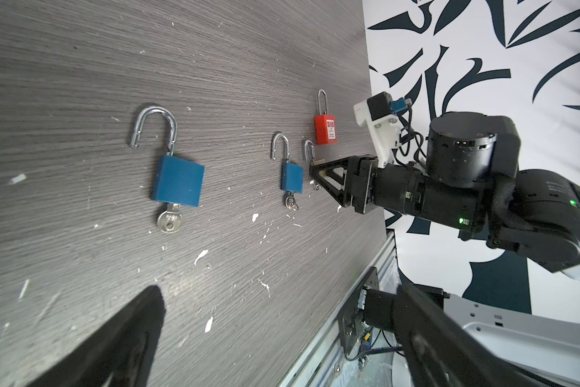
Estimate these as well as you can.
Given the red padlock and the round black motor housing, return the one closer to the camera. Pretty sure it's the round black motor housing.
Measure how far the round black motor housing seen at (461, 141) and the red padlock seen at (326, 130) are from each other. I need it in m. Roughly 0.200 metres in a straight line.
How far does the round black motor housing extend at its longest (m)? I'd put the round black motor housing at 0.073 metres.
